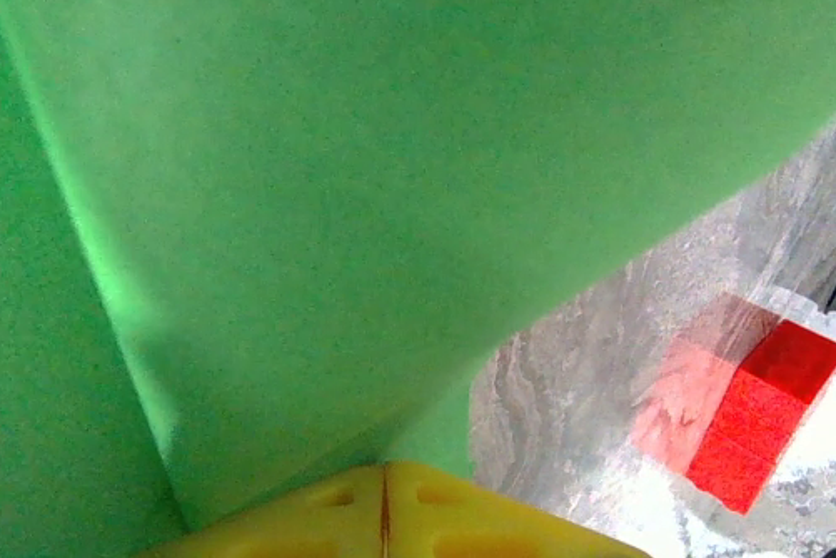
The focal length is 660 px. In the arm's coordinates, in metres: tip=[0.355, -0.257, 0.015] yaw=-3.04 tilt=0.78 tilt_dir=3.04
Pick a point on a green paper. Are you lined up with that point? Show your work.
Green paper: pixel (331, 151)
Spot straight below the gripper: (368, 488)
Error right in the picture ≈ -0.006 m
Error up in the picture ≈ 0.056 m
Picture right, in the arm's axes = (cos(yaw), sin(yaw)) = (cos(-3.04), sin(-3.04)) = (-0.995, -0.101)
Picture up, in the arm's axes = (-sin(yaw), cos(yaw)) = (0.101, -0.995)
Move = error right × picture right + error up × picture up = -0.006 × (-0.995, -0.101) + 0.056 × (0.101, -0.995) = (0.012, -0.055) m
New position = tip + move = (0.355, -0.257) + (0.012, -0.055) = (0.367, -0.312) m
Length of the move = √(0.012² + (-0.055)²) = 0.056 m
Lined up (within 0.02 m)? 0.056 ≥ 0.02, so no
